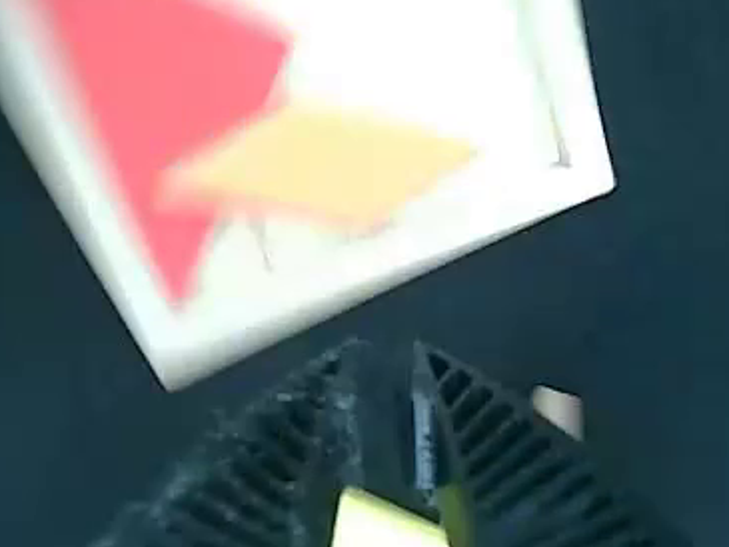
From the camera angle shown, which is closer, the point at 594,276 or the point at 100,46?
the point at 100,46

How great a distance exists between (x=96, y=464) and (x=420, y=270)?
0.324ft

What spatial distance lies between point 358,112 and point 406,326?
0.06m

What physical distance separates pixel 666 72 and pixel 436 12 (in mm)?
66

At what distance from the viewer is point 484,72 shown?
22.6 centimetres

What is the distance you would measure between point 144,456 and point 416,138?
0.11 m

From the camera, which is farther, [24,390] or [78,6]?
[24,390]

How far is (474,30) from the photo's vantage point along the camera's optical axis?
222 millimetres

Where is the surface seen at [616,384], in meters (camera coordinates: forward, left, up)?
(0.268, -0.076, -0.034)

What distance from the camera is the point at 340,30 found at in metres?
0.22

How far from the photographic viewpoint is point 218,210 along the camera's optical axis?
22.6 cm

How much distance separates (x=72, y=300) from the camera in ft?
0.76

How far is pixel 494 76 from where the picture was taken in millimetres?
226

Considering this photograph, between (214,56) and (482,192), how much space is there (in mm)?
75

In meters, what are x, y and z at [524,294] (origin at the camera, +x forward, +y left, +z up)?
(0.251, -0.045, -0.006)

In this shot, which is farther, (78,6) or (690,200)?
(690,200)

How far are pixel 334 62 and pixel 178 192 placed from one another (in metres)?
0.05

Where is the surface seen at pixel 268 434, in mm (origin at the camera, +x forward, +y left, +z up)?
(114, 12, -20)

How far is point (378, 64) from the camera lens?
220mm

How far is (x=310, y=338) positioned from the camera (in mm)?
245

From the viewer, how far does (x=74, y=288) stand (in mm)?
230
